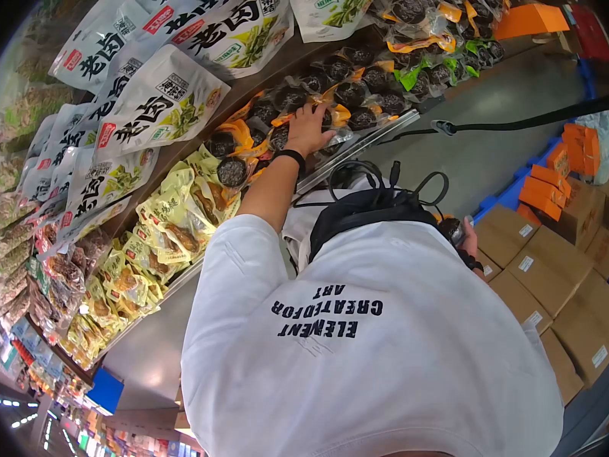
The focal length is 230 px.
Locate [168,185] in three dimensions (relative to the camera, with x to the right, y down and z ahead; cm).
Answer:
(-36.9, -11.8, 55.1)

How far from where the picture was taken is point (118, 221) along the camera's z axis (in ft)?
1.736

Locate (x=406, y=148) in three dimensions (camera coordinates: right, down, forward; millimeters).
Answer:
(670, -537, 1381)

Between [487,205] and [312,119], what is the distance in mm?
1457

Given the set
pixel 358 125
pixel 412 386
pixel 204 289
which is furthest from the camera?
pixel 358 125

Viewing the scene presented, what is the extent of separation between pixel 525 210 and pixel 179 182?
191.0cm

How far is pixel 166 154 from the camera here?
0.476m

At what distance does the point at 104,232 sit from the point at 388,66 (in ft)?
3.142

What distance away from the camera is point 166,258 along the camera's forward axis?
61.8 centimetres

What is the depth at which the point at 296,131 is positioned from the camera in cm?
51.0

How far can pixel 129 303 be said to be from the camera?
66.3 cm

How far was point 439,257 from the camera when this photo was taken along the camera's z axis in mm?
242

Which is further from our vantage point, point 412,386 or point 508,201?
point 508,201

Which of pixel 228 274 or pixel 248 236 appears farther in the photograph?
pixel 248 236

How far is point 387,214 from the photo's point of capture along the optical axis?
324 millimetres

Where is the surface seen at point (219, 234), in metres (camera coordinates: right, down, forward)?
(-0.117, 0.008, 0.306)

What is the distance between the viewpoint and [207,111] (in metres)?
0.405

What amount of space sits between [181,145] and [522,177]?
211.9cm

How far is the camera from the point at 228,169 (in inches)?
22.09

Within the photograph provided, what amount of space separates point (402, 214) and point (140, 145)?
1.511 ft

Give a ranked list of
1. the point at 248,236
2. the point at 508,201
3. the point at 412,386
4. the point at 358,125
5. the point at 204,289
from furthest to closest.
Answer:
the point at 508,201
the point at 358,125
the point at 248,236
the point at 204,289
the point at 412,386

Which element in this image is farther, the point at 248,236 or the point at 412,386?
the point at 248,236

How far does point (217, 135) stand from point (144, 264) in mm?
489
